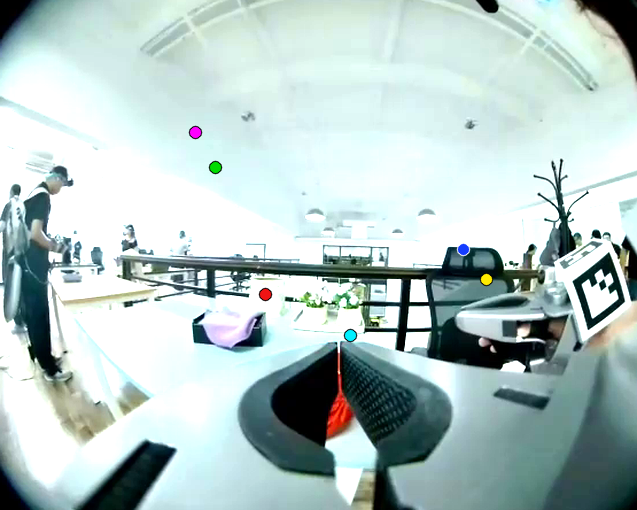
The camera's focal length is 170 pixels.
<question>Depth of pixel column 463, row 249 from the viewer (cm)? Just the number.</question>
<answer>81.4</answer>
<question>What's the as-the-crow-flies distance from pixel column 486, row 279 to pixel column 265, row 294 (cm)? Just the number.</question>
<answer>120.0</answer>
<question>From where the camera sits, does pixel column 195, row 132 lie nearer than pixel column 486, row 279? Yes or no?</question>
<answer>no</answer>
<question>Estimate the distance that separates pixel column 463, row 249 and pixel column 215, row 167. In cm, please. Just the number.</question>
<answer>354.2</answer>
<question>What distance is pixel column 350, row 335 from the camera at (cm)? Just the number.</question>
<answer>63.7</answer>
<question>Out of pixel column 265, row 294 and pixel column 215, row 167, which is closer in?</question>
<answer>pixel column 265, row 294</answer>
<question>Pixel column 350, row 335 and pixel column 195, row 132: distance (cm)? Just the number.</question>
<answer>316.0</answer>
